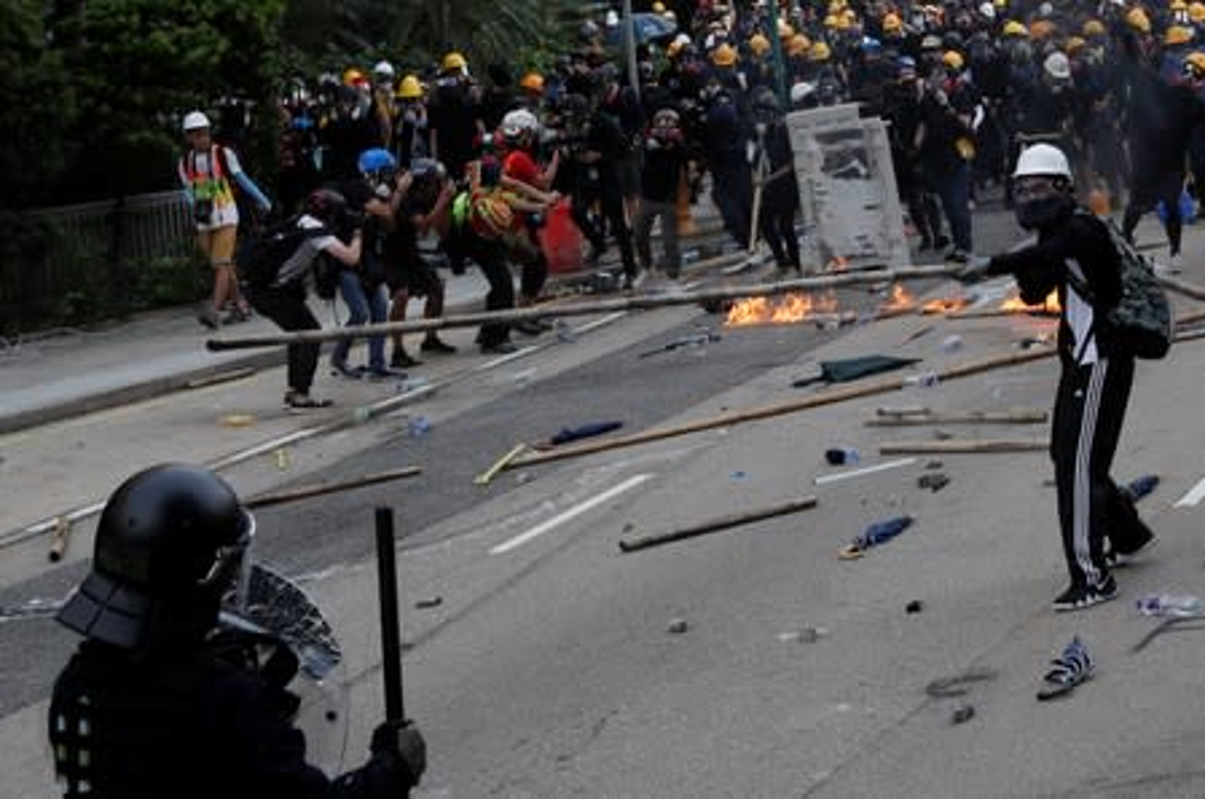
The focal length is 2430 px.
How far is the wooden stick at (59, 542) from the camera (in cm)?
1330.9
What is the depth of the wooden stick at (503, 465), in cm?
1407.0
